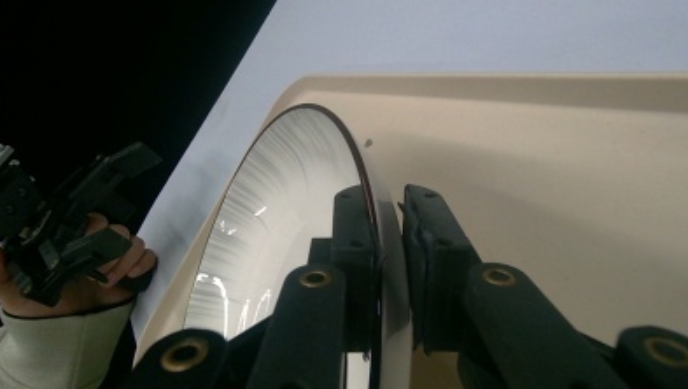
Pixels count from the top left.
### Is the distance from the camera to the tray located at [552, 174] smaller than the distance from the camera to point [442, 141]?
yep

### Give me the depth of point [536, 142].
15.1 centimetres

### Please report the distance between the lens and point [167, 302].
30.7 centimetres

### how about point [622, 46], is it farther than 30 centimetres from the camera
nope

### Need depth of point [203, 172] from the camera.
40.0 centimetres

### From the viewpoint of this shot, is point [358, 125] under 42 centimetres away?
yep

